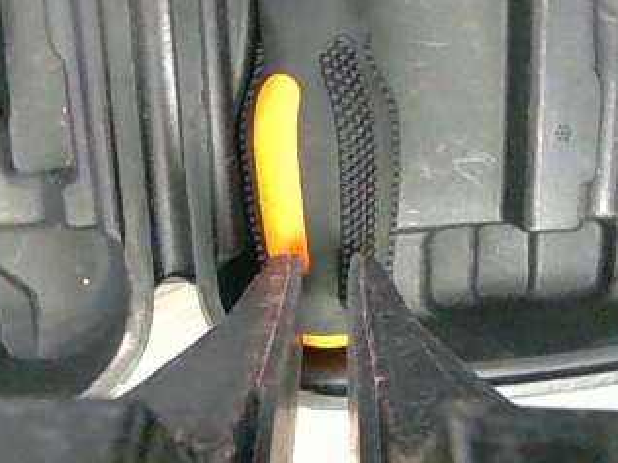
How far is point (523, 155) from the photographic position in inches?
5.89

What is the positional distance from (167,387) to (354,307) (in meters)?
0.04

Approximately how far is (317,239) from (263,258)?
1.2 centimetres

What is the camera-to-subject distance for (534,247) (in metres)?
0.16

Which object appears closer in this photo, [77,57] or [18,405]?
[18,405]

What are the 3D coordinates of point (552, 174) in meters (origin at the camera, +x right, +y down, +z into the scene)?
(0.049, -0.011, 0.151)

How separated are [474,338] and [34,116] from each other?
100 millimetres

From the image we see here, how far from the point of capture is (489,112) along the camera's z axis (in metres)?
0.15

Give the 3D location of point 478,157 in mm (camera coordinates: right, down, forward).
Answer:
(33, -15, 150)

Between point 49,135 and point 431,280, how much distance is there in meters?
0.08

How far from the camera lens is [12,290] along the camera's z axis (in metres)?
0.16

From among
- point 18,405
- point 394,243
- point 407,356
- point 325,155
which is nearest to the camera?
point 18,405

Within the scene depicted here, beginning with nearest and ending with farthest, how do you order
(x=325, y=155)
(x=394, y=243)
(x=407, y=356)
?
(x=407, y=356), (x=325, y=155), (x=394, y=243)

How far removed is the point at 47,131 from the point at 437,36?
77 mm

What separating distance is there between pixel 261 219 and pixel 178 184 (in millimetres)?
16

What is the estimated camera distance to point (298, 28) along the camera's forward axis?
0.408 ft

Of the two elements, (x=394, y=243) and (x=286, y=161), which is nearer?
(x=286, y=161)

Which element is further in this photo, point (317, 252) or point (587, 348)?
point (587, 348)

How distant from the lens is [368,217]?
136mm

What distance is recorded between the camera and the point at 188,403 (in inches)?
3.17

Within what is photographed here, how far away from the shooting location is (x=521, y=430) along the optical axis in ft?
0.11

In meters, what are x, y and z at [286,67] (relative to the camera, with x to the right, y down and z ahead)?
(-0.004, -0.028, 0.127)

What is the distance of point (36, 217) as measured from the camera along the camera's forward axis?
0.500ft
